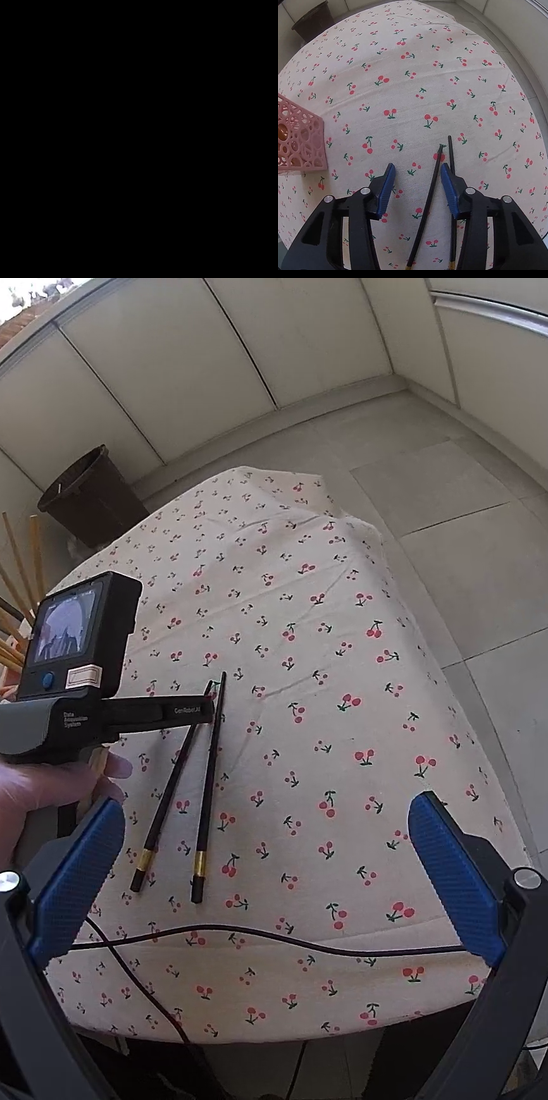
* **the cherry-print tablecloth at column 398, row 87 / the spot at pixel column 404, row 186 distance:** 10.8 centimetres
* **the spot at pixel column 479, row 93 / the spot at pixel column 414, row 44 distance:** 11.0 centimetres
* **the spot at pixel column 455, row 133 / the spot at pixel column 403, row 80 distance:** 8.5 centimetres
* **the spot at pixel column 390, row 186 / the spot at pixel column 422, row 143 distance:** 5.3 centimetres
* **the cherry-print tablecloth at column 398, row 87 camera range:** 13.9 centimetres
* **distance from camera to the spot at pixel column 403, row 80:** 14.0 centimetres
